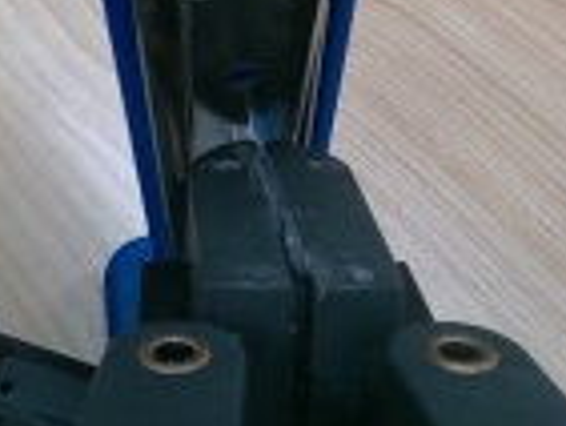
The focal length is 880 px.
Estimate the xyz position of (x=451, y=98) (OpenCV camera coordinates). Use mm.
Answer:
(40, -28, 217)

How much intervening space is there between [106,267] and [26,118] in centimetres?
5.0

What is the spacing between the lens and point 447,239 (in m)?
0.200

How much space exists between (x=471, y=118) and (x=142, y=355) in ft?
0.522

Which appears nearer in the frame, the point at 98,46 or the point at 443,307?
the point at 443,307

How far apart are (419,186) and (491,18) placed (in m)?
0.055

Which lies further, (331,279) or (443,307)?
(443,307)

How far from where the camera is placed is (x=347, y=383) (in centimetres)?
8.0

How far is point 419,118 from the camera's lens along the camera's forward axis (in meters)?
0.214

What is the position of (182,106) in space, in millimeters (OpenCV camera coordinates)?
(-12, -13, 102)

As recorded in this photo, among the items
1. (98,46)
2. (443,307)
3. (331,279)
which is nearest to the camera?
(331,279)

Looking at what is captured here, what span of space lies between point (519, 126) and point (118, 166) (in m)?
0.096

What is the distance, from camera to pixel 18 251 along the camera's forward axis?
0.193 meters

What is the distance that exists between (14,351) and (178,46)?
2.69 inches

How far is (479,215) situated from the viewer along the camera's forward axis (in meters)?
0.203

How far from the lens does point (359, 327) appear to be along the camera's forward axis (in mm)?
79

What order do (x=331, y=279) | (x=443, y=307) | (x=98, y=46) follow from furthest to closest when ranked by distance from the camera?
(x=98, y=46) > (x=443, y=307) > (x=331, y=279)

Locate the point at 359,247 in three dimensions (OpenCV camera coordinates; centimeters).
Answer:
(0.7, 0.3, 8.3)

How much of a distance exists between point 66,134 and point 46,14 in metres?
0.039

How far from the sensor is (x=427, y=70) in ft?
0.726

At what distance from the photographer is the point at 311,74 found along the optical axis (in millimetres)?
99

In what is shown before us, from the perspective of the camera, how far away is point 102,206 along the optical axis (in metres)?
0.199
